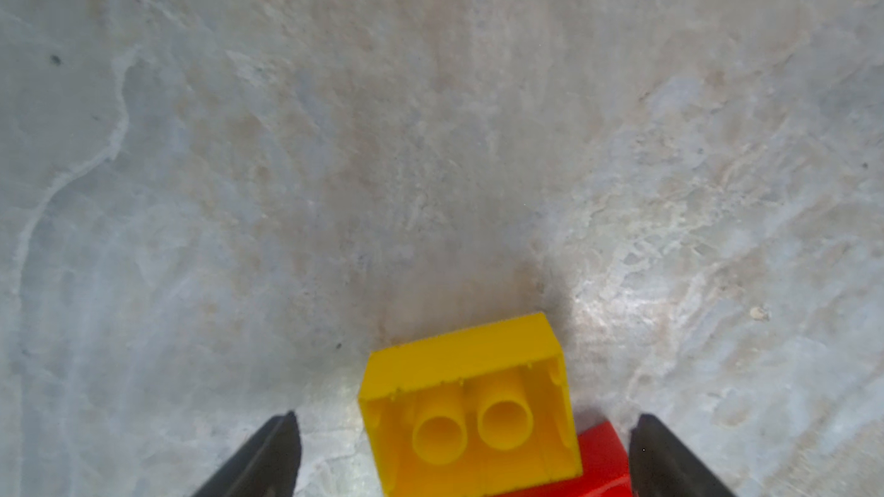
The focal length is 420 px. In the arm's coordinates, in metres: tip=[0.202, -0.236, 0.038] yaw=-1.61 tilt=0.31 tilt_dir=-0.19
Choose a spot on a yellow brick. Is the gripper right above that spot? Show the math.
Yellow brick: pixel (462, 397)
Where the gripper would land: (458, 421)
Offset right in the image: about 0.001 m
Offset up in the image: about 0.004 m
Image right, in the arm's axes = (cos(yaw), sin(yaw)) = (cos(-1.61), sin(-1.61)) = (-0.039, -0.999)
Image up, in the arm's axes = (-sin(yaw), cos(yaw)) = (0.999, -0.039)
Move = offset right * image right + offset up * image up = 0.001 * (-0.039, -0.999) + 0.004 * (0.999, -0.039) = (0.004, -0.001) m
Target = tip + move = (0.202, -0.236) + (0.004, -0.001) = (0.206, -0.237) m
Distance to move = sqrt(0.004^2 + (-0.001)^2) = 0.004 m
Lined up (within 0.02 m)? 0.004 < 0.02, so yes
